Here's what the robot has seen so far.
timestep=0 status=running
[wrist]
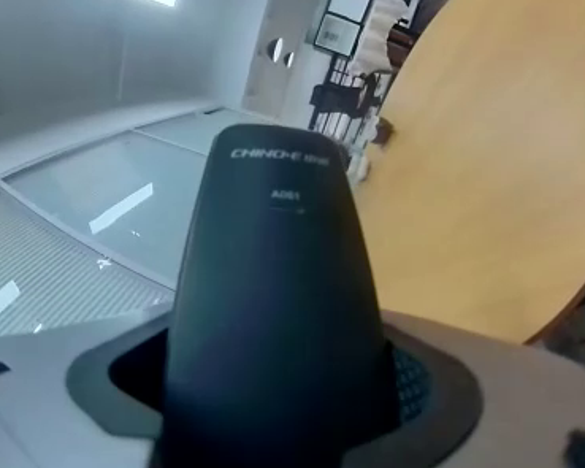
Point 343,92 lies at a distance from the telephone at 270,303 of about 346.3 centimetres.
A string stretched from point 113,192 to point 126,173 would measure 21.2 centimetres.
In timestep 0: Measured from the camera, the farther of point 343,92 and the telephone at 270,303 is point 343,92.
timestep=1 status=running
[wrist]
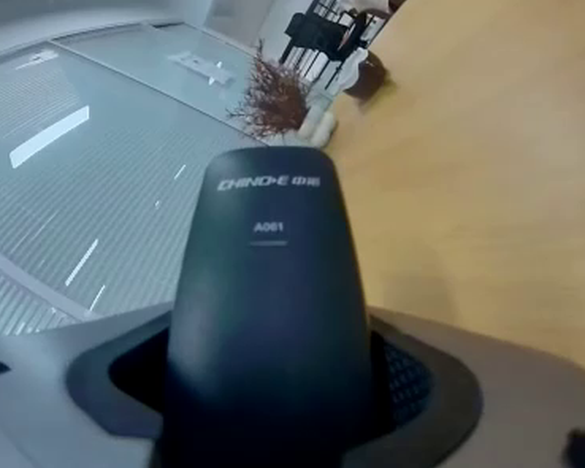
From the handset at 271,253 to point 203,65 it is 205.7 centimetres.
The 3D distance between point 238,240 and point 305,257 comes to 2.3 centimetres.
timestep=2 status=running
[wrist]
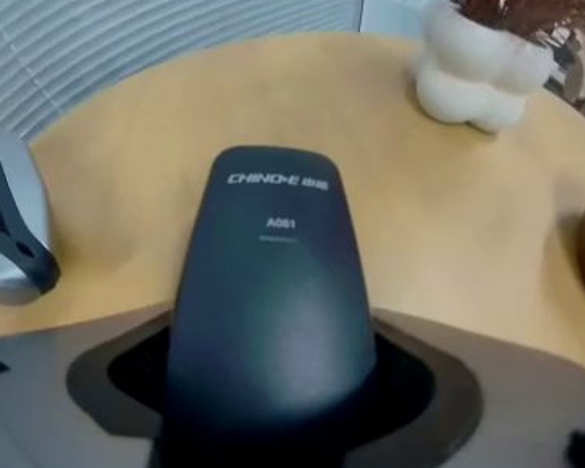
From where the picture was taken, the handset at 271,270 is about 7.4 centimetres away.
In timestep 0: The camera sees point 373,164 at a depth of 84.6 centimetres.
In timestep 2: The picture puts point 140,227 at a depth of 13.6 centimetres.
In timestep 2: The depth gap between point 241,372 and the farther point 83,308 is 5.4 centimetres.
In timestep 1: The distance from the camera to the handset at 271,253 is 8.0 centimetres.
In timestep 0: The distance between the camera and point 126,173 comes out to 111.7 centimetres.
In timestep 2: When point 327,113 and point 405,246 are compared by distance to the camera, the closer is point 405,246.
